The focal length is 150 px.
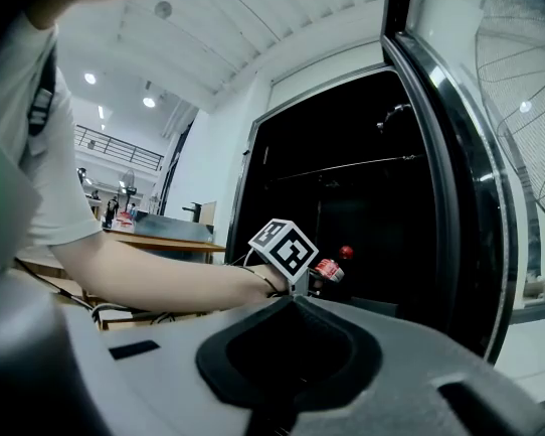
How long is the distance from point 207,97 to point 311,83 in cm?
179.9

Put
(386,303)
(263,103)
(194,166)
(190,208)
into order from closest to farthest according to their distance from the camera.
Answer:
1. (386,303)
2. (190,208)
3. (263,103)
4. (194,166)

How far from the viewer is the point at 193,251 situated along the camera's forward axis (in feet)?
2.123

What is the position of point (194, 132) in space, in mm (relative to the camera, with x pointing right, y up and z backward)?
(-1505, 1611, -2585)

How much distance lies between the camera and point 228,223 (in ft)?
3.738

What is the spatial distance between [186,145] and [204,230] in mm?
2616

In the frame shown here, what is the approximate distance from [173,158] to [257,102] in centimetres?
546.6

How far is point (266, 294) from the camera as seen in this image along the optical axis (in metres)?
0.210

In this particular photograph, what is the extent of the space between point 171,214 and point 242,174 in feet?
7.969

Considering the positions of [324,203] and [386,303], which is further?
[324,203]

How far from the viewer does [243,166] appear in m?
0.343

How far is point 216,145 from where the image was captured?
1.513 meters

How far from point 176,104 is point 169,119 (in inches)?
36.83

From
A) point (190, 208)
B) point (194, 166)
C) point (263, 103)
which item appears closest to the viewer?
point (190, 208)

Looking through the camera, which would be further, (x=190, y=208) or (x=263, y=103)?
(x=263, y=103)

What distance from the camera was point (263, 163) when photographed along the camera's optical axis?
35.6 centimetres

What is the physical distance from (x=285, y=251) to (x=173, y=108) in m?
6.804

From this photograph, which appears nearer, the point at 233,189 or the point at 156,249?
the point at 156,249

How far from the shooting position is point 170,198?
8.311 feet

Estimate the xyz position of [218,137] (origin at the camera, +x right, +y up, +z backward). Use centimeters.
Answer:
(-60.0, 87.4, -154.5)

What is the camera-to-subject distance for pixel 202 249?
68.1 centimetres

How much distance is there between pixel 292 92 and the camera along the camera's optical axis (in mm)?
1229

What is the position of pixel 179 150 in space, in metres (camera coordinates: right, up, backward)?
(-3.385, 2.414, -4.935)
